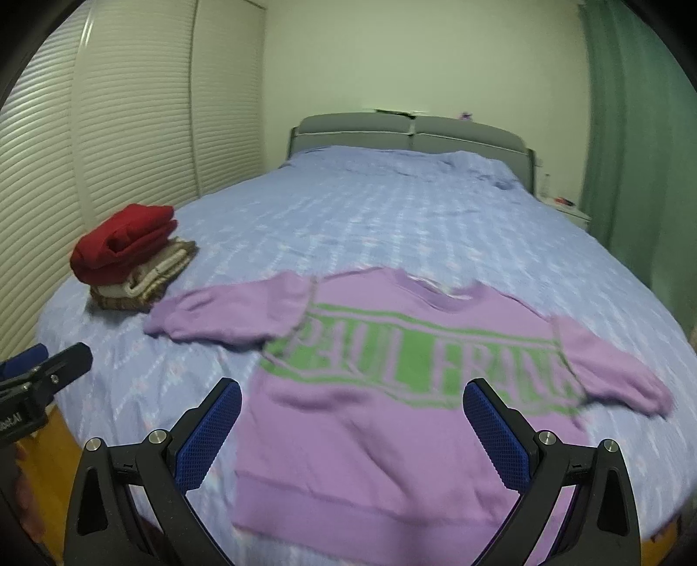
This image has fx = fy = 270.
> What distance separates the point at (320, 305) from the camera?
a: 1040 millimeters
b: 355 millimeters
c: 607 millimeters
b: 355 millimeters
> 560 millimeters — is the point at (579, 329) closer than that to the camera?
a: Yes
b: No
a: Yes
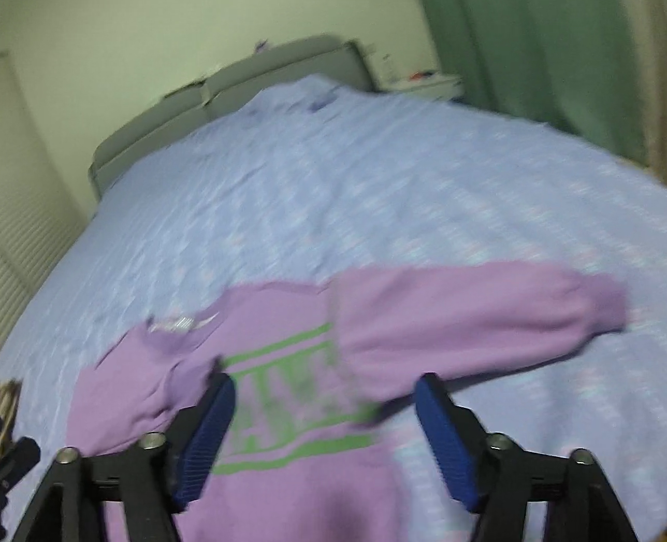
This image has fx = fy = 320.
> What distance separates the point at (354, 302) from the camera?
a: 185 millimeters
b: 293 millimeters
b: 293 millimeters
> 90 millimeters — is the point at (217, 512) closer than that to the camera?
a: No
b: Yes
a: No
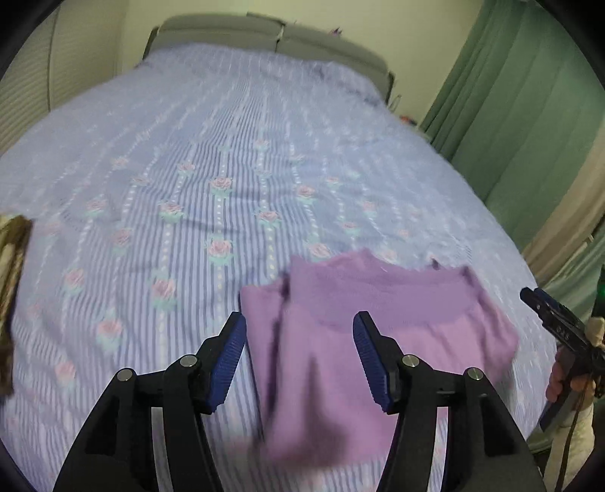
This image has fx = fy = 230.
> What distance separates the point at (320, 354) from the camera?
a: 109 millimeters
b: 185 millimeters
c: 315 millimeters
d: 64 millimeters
b: 185 millimeters
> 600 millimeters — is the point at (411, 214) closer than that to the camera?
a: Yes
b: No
a: Yes
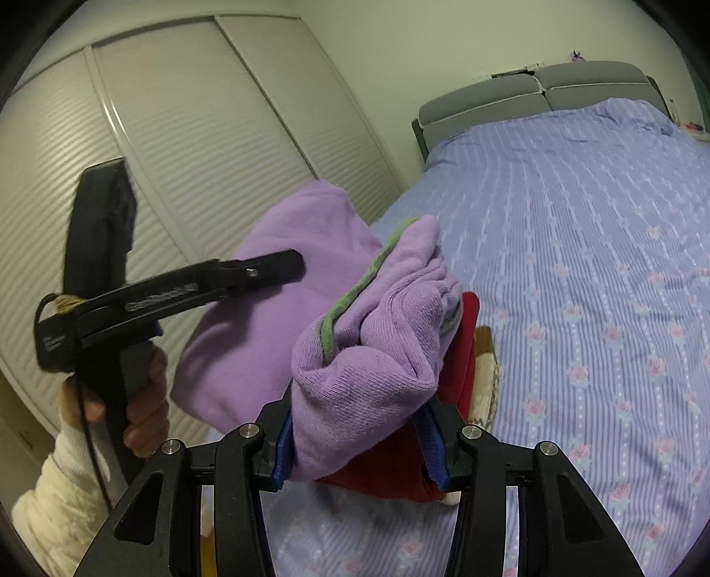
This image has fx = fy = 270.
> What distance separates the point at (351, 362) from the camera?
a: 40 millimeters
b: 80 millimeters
b: 80 millimeters
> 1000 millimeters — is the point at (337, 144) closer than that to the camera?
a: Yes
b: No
b: No
